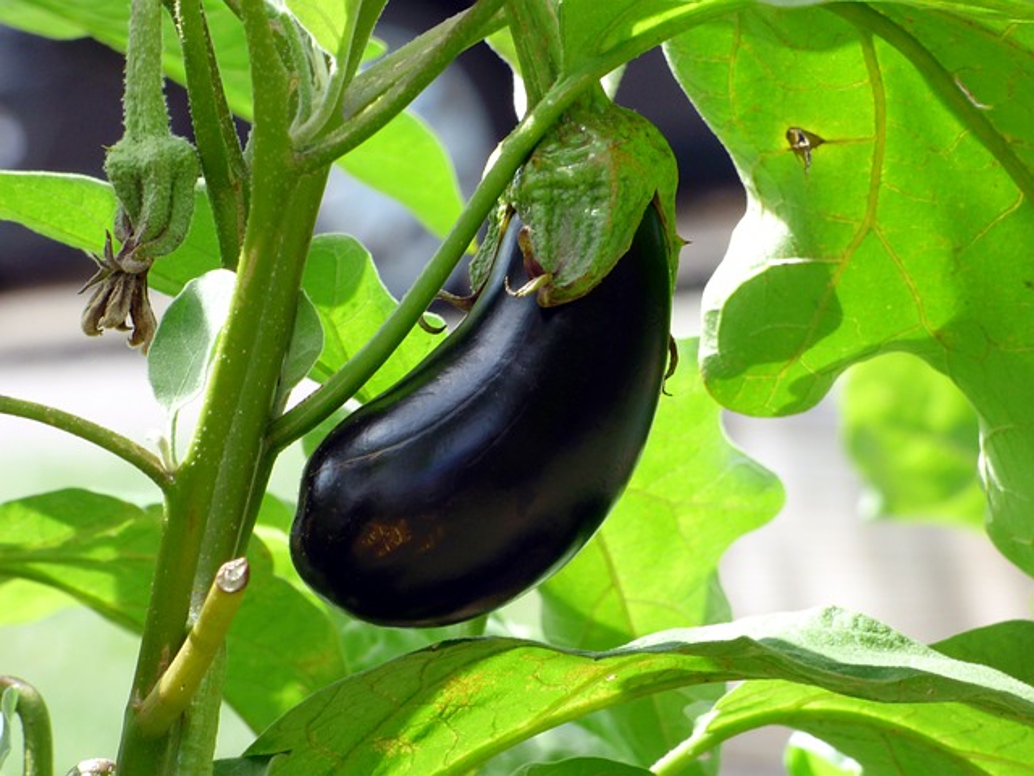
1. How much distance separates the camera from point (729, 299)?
86.3 centimeters
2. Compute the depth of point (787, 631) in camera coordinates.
73.8 centimeters
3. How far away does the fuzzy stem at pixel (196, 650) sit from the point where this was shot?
63.5 centimeters
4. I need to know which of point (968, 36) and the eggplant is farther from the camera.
point (968, 36)
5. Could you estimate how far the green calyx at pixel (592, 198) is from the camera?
71.0 centimeters
